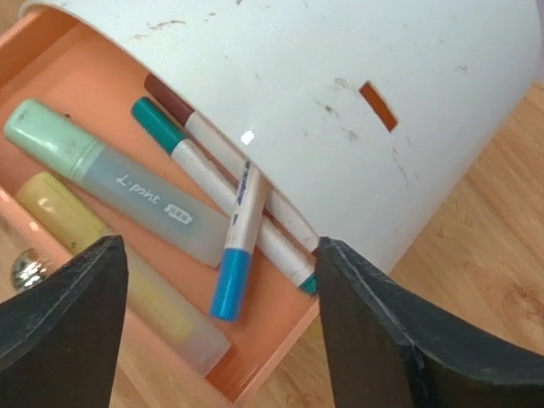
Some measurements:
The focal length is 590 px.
What's the range from the camera to the green highlighter at 115,183?
25.9 centimeters or so.
If you measured from the camera, would the spot at 374,274 or the blue-capped marker at 244,215 be closer?
The spot at 374,274.
In terms of distance from the camera, does the spot at 73,379 exceed the spot at 376,1?
no
please estimate depth for the spot at 135,277
It's about 24.6 centimeters away.
is the spot at 355,359 nearer to camera compared to the spot at 148,385
yes
The blue-capped marker at 244,215 to the spot at 135,277, how far?
Approximately 5.5 centimeters.
Is the spot at 428,168 less than 50 centimeters away from where the picture was taken?
yes
How far does the green highlighter at 115,183 sit from the spot at 148,385?
It's about 21.5 centimeters.
